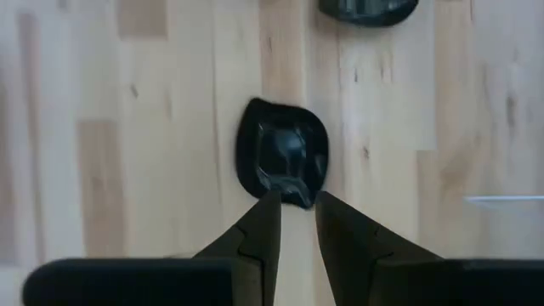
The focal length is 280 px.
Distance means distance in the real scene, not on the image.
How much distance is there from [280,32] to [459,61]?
185 millimetres

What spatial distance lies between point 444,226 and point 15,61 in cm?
44.6

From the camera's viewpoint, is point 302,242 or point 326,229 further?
point 302,242

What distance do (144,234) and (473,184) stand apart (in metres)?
0.337

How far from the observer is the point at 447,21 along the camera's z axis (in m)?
0.277

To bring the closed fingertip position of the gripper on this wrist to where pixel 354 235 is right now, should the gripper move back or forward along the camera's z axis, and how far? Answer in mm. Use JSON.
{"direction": "back", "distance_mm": 40}

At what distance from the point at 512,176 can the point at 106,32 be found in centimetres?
43.0

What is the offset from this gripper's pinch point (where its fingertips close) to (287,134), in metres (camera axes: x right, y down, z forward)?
(0.004, -0.037, 0.147)

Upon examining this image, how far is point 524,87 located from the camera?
0.935 feet

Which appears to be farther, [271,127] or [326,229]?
[271,127]

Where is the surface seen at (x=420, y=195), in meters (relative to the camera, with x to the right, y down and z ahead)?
(0.153, 0.042, 0.283)

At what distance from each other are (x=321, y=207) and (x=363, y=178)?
200 millimetres

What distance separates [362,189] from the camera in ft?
0.918

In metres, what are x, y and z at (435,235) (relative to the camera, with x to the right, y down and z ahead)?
(0.171, 0.085, 0.287)

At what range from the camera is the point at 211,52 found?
26.2 cm

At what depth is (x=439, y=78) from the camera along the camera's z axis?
0.279 m

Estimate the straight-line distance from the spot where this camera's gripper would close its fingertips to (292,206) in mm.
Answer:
173

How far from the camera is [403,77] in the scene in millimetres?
276

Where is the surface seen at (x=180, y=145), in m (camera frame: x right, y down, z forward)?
(-0.088, -0.008, 0.265)

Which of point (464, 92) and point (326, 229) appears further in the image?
point (464, 92)

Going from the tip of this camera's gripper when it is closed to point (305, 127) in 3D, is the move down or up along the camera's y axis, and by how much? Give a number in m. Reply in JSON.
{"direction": "up", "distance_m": 0.043}

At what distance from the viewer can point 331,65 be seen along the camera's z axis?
0.271 meters

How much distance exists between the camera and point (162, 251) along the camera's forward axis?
0.271m

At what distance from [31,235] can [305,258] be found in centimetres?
26.8

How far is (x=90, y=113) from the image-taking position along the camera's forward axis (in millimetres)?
258
